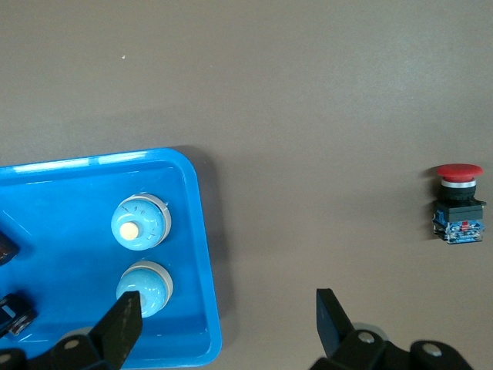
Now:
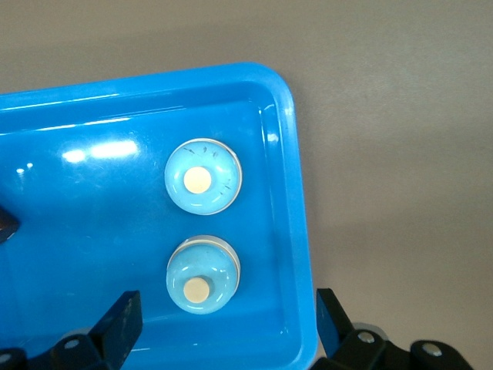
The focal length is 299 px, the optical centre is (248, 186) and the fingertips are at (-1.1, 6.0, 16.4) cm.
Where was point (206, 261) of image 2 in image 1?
[140, 283]
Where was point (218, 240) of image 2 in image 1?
[154, 265]
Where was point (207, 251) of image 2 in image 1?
[142, 275]
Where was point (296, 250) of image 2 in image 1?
[203, 275]
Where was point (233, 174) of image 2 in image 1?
[157, 224]
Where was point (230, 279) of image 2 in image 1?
[159, 294]
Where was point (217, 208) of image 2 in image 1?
[147, 247]
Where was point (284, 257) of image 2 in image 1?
[200, 278]
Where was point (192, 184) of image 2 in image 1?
[125, 234]
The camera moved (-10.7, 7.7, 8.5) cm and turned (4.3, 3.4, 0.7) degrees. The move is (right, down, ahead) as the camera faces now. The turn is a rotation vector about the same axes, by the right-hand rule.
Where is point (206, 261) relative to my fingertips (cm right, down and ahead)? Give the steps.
In image 1: (140, 283)
Lens distortion: small
Without the rotation = (140, 283) rotated by (-4.3, -3.4, -0.7) degrees = (117, 313)
Disparity in x = 117 - 206 = -89 px
Pixels from centre = 117 - 248 = -131 px
Depth = (focal length × move right - pixels from centre × move ahead) / disparity = (299 × (-10.7) - (-131) × 8.5) / (-89) = (-3199.3 - (-1113.5)) / (-89) = -2085.8 / (-89) = 23.4 cm
Right of the camera = (x - centre x) × depth / focal length = (206 - 248) × 23.4 / 299 = -3.3 cm
Down from the camera = (y - centre y) × depth / focal length = (261 - 186) × 23.4 / 299 = 5.9 cm
From the fingertips = (right, down, depth) - fingertips = (-3.3, 5.9, 23.4) - (-1.1, 6.0, 16.4) = (-2.2, -0.1, 7.0) cm
Between the fingers? no
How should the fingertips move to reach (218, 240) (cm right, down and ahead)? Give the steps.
In image 1: (154, 265)
Lens distortion: small
Without the rotation = (154, 265) rotated by (-4.3, -3.4, -0.7) degrees = (133, 293)
Disparity in x = 133 - 218 = -85 px
Pixels from centre = 133 - 248 = -115 px
Depth = (focal length × move right - pixels from centre × move ahead) / disparity = (299 × (-10.7) - (-115) × 8.5) / (-85) = (-3199.3 - (-977.5)) / (-85) = -2221.8 / (-85) = 26.1 cm
Right of the camera = (x - centre x) × depth / focal length = (218 - 248) × 26.1 / 299 = -2.6 cm
Down from the camera = (y - centre y) × depth / focal length = (240 - 186) × 26.1 / 299 = 4.7 cm
From the fingertips = (right, down, depth) - fingertips = (-2.6, 4.7, 26.1) - (-1.1, 6.0, 16.4) = (-1.5, -1.3, 9.7) cm
Between the fingers? no
